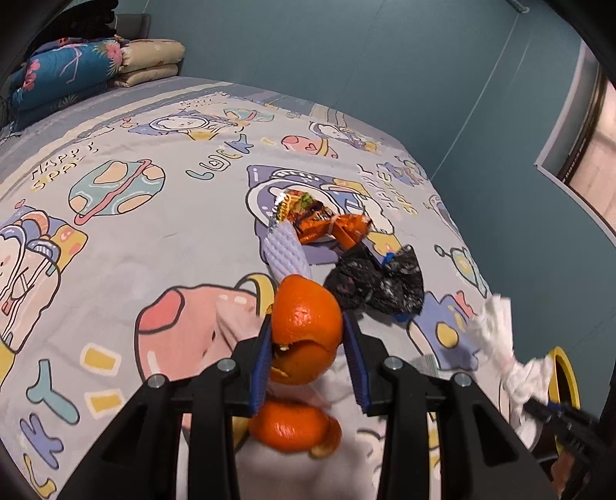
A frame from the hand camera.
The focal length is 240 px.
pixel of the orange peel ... <306, 325>
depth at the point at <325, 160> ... 54.1 cm
